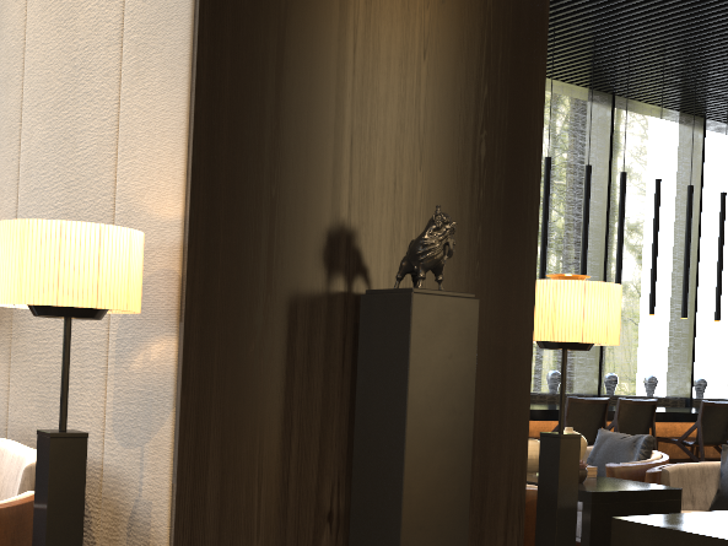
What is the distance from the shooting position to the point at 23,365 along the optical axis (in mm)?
3945

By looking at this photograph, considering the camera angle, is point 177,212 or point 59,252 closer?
point 59,252

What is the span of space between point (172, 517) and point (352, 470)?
535 mm

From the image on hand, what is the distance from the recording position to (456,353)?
2.99m

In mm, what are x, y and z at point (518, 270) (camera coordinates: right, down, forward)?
(498, -6, 3537)

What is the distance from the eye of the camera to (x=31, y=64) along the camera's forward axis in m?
4.10

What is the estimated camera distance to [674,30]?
948 cm

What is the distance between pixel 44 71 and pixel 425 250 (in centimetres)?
177

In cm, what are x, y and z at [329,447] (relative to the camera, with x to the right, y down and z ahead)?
(-10, 50, 309)

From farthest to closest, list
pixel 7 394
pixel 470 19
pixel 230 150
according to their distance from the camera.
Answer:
pixel 7 394
pixel 470 19
pixel 230 150

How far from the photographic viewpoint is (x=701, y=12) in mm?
9013

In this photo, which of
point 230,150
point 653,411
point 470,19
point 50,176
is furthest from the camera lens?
point 653,411

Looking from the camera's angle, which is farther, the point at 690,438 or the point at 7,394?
the point at 690,438

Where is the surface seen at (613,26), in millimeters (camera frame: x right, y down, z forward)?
(2104, -2075, 9496)

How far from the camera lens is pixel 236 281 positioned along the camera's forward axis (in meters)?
2.93

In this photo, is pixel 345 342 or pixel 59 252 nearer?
pixel 59 252

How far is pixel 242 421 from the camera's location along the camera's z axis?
2925 millimetres

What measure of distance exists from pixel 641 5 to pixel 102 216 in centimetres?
651

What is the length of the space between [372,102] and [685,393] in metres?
9.97

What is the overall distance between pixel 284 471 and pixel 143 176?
0.95 m

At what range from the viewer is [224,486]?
2882 mm

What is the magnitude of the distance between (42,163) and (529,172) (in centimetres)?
173

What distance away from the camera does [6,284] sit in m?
2.64
